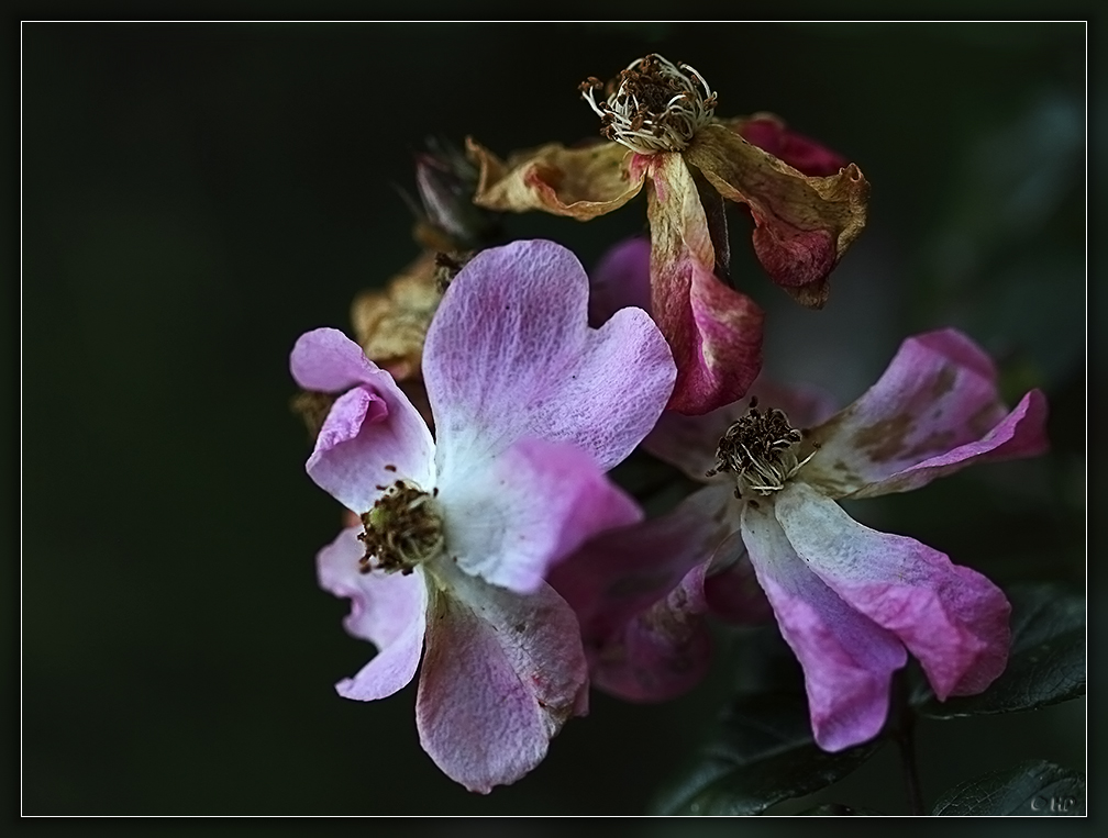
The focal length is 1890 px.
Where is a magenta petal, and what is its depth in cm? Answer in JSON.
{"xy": [539, 359], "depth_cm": 19.6}
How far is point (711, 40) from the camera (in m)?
0.307
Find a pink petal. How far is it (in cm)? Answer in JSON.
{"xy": [696, 298], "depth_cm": 18.7}
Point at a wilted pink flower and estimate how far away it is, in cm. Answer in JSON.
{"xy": [482, 499], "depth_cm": 19.2}
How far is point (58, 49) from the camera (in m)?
0.326
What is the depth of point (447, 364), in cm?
19.8
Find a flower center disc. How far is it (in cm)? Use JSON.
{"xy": [652, 105], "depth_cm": 20.2}
